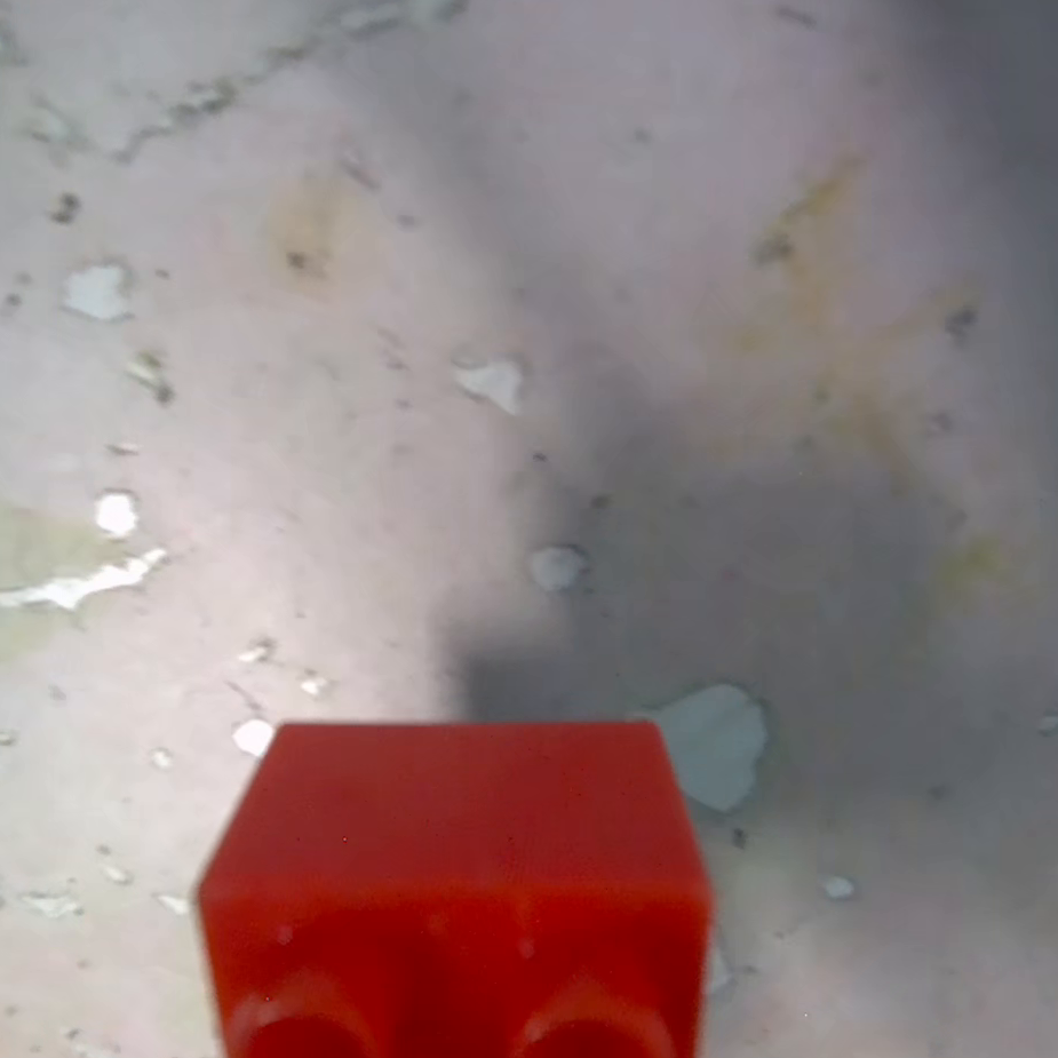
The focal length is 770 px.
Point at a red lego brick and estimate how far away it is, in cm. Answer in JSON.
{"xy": [454, 889], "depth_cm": 5.5}
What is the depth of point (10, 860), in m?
0.120
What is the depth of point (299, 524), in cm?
10.1
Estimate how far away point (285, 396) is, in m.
0.096
